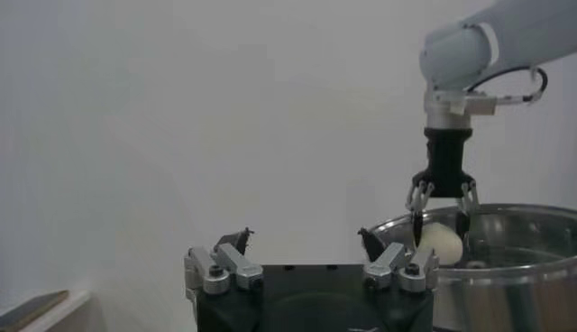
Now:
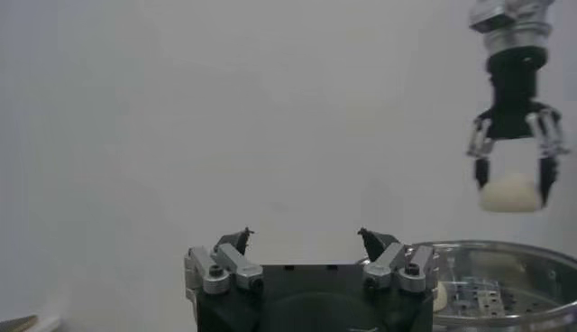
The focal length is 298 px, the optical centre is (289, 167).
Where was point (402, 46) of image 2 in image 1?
[411, 11]
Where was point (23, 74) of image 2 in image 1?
[34, 59]
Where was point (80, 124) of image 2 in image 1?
[93, 106]
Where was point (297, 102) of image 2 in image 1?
[306, 75]
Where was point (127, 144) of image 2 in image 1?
[140, 125]
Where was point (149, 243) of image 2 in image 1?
[167, 220]
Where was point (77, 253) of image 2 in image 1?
[100, 232]
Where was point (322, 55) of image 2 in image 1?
[329, 25]
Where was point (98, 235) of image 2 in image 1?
[118, 213]
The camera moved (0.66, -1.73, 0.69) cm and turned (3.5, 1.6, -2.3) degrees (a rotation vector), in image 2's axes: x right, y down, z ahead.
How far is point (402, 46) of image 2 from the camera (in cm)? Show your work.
Same point in image 1: (411, 11)
Lens distortion: small
Corrected for the turn = (411, 11) rotated by (-3.5, -1.6, 2.3) degrees = (404, 40)
Shift in y = 40 − 46 = -6 px, too small to triangulate
Estimated depth ≈ 67.0 cm
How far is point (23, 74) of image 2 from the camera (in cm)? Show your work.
Same point in image 1: (34, 59)
Lens distortion: small
Corrected for the turn = (34, 59) rotated by (-3.5, -1.6, 2.3) degrees = (29, 67)
Shift in y = 67 − 74 = -7 px, too small to triangulate
Estimated depth ≈ 61.1 cm
